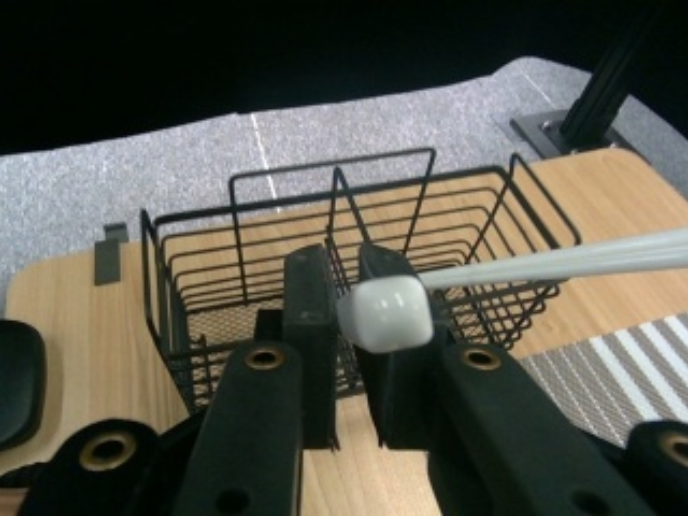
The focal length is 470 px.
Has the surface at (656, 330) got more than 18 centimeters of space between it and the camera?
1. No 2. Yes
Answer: 2. Yes
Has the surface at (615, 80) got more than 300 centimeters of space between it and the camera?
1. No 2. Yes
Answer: 1. No
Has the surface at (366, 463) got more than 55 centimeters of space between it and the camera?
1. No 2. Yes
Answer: 1. No
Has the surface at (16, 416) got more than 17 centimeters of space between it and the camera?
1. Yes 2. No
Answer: 1. Yes
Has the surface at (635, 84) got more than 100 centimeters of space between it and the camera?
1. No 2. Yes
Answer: 2. Yes
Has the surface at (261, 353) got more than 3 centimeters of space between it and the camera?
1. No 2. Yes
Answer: 2. Yes
